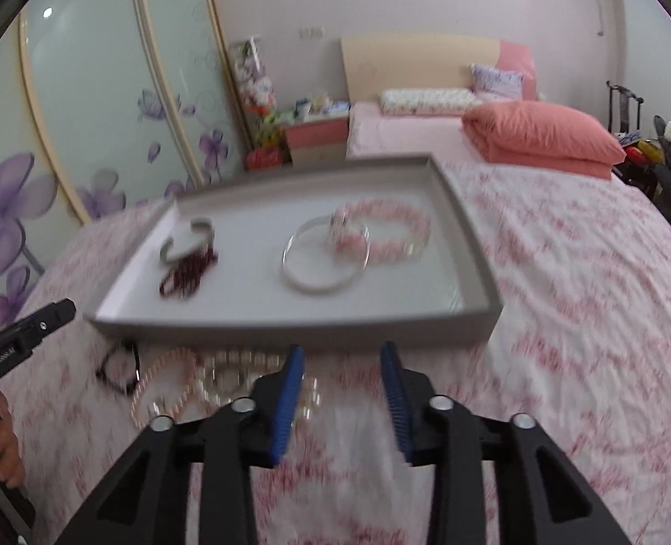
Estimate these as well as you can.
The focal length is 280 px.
In this image, the depth of point (504, 391) is roughly 12 cm.
In this image, the depth of point (183, 155) is roughly 135 cm.
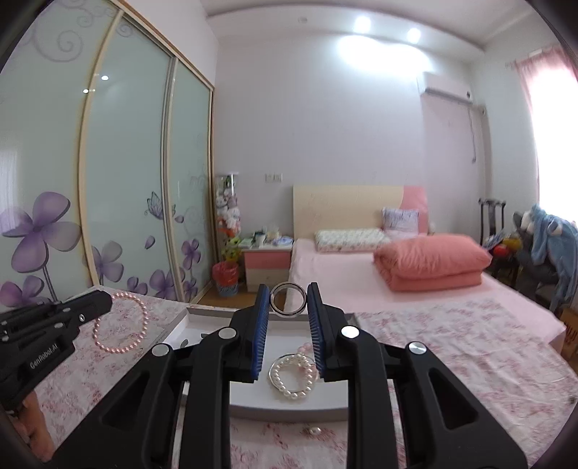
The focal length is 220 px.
In this image, the depth of point (156, 68) is roughly 109 cm.
In this image, the depth of point (385, 166) is roughly 215 cm.
